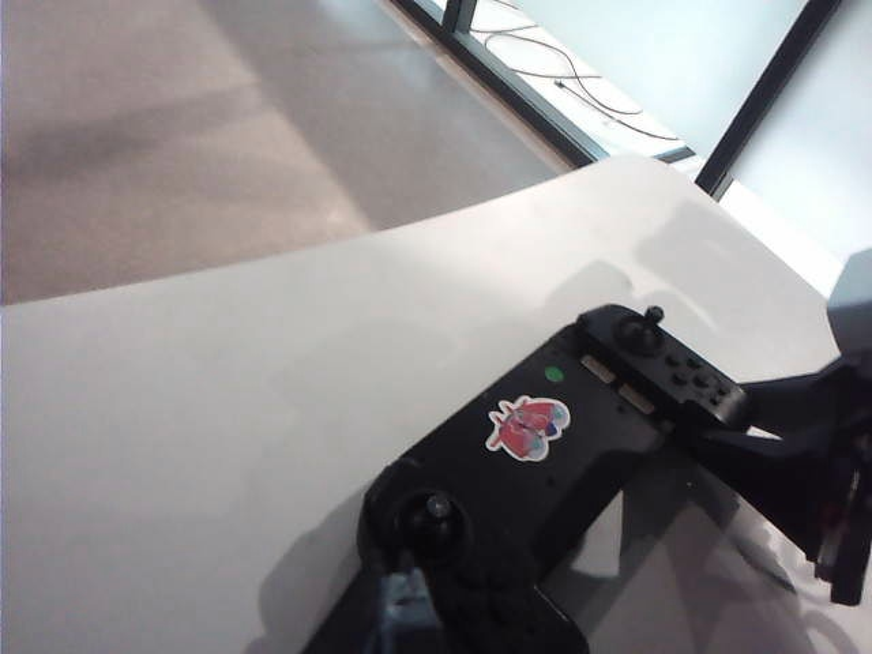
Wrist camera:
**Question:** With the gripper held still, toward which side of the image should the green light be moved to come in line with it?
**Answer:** left

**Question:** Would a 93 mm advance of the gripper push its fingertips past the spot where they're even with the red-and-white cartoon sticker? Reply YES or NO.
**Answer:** NO.

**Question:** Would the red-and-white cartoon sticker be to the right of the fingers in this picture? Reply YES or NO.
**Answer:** YES.

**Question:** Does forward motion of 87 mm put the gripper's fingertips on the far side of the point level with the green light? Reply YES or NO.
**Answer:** NO.

